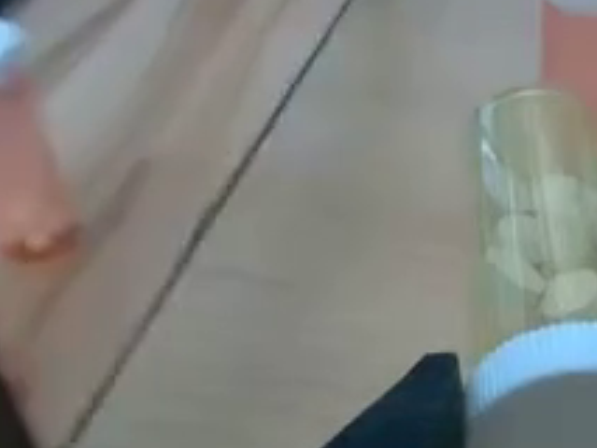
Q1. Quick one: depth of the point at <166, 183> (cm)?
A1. It's roughly 28.7 cm from the lens.

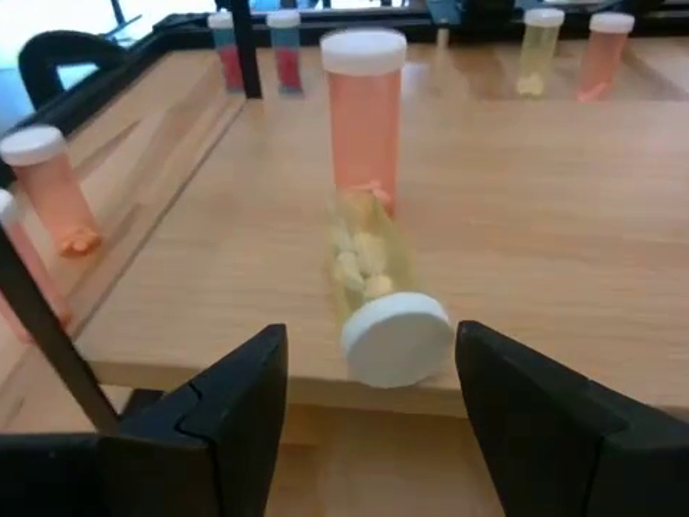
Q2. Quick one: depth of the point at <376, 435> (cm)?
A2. It's roughly 15.5 cm from the lens.

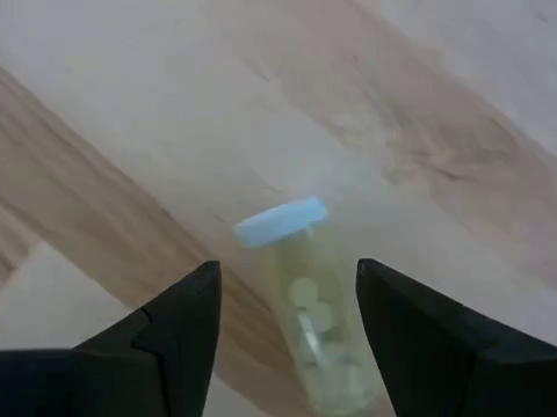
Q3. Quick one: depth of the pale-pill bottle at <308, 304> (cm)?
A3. It's roughly 12.8 cm from the lens.

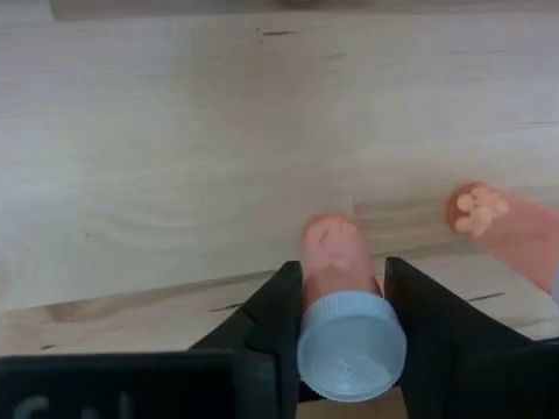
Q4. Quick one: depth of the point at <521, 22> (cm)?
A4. It's roughly 12.0 cm from the lens.

